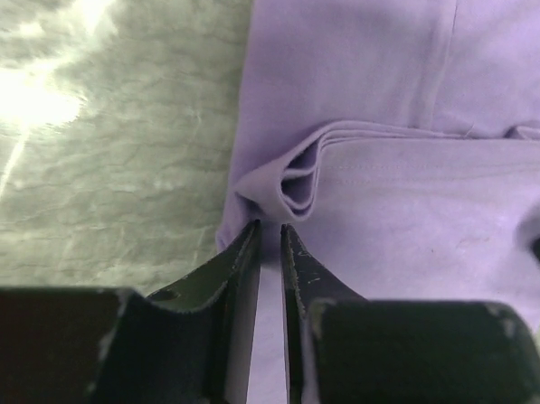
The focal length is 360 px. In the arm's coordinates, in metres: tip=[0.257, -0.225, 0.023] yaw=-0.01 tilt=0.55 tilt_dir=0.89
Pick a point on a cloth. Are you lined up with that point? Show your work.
Cloth: pixel (407, 123)
Where the gripper would land: (268, 227)
Error right in the picture ≈ 0.065 m
Error up in the picture ≈ 0.041 m
Picture right, in the arm's axes = (cos(yaw), sin(yaw)) = (cos(-0.01), sin(-0.01)) = (1.000, -0.010)
Picture up, in the arm's axes = (-sin(yaw), cos(yaw)) = (0.010, 1.000)
Move = error right · picture right + error up · picture up = 0.065 · (1.000, -0.010) + 0.041 · (0.010, 1.000) = (0.065, 0.040) m
Goal = tip + move = (0.257, -0.225) + (0.065, 0.040) = (0.322, -0.185) m
Distance to move = √(0.065² + 0.040²) = 0.076 m
Lined up (within 0.02 m)? 0.076 ≥ 0.02, so no
